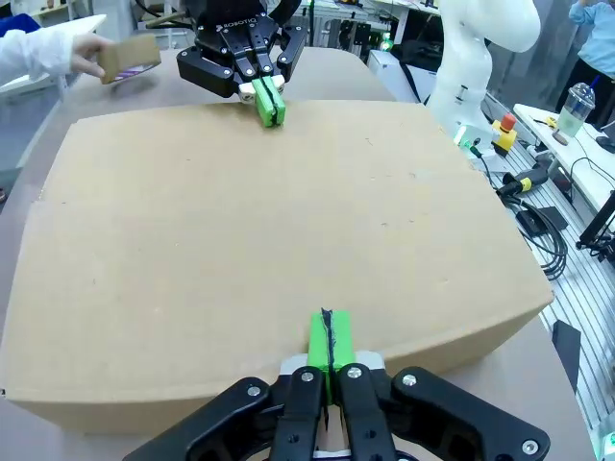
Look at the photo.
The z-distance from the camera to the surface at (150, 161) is 8 inches.
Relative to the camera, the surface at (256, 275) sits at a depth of 7 inches.
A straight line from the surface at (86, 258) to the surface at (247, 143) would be 5 inches long.
